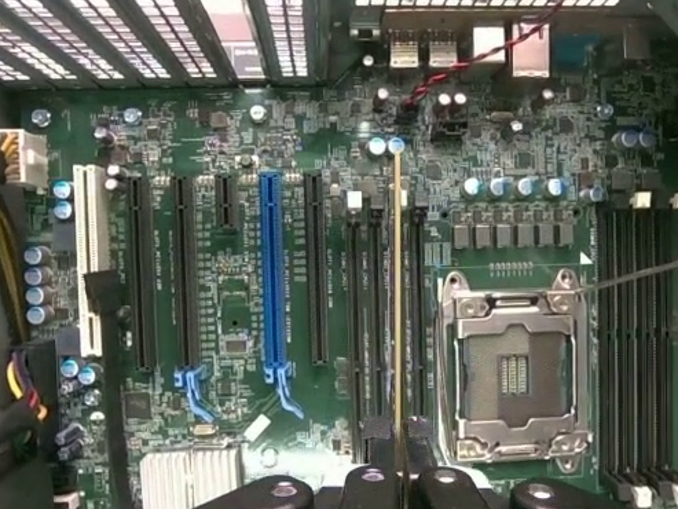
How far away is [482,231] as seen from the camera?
0.256 meters

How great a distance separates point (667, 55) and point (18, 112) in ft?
1.042

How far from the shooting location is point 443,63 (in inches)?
9.76

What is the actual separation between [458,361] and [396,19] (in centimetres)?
15.8

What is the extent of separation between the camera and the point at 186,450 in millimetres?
259

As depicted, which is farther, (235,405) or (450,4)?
(235,405)

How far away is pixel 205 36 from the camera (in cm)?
20.3

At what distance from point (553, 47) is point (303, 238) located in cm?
14.9

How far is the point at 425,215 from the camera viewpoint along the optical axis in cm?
24.7

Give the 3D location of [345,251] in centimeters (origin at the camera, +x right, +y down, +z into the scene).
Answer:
(0.4, -0.2, 26.0)

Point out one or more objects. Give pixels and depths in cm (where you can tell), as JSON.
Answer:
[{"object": "ram", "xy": [398, 289]}, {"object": "processor socket", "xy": [510, 373], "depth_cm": 26.1}]

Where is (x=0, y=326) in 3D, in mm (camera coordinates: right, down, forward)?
(-153, 33, 248)

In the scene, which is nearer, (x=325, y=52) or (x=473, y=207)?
(x=325, y=52)

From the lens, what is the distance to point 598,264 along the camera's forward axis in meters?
0.264

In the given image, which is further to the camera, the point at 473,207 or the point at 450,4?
the point at 473,207

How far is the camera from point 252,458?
0.260 m

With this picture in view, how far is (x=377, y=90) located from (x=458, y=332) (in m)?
0.123

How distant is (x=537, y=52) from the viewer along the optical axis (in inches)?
9.24
